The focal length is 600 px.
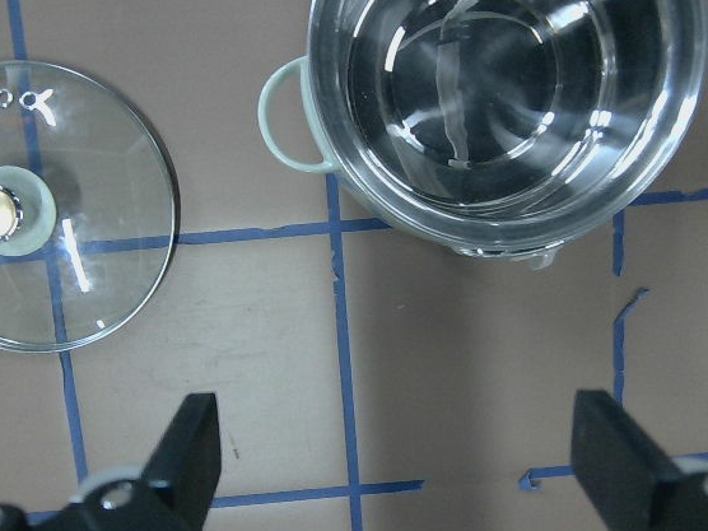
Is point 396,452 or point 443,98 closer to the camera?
point 443,98

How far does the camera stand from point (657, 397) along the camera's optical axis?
20.97 inches

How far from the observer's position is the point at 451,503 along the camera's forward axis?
0.54 meters

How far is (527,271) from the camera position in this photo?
512 millimetres

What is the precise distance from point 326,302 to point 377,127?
156mm

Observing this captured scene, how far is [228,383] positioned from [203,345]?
4.0 centimetres

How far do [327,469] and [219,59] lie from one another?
1.192 ft

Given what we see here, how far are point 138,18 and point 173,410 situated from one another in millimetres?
328

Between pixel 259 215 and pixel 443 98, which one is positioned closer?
pixel 443 98

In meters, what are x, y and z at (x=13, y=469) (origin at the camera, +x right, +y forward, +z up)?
(-0.302, 0.525, -0.180)

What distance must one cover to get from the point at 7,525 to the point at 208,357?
43.1 centimetres

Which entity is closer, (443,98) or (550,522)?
(443,98)

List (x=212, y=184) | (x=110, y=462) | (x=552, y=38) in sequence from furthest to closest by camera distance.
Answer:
(x=110, y=462)
(x=212, y=184)
(x=552, y=38)

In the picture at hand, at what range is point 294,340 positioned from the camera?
0.52 m

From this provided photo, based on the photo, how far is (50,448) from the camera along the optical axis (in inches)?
20.60

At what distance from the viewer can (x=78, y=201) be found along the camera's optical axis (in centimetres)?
49.2

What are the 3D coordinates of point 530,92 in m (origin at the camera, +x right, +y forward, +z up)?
(0.134, 0.451, 0.131)

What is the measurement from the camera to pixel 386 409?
527 millimetres

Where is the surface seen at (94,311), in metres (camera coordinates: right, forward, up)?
(-0.220, 0.505, -0.039)

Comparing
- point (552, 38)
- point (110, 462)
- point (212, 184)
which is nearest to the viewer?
point (552, 38)

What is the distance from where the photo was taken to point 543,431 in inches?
21.03

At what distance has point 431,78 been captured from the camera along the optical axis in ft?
1.48

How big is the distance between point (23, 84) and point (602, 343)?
53.1 cm
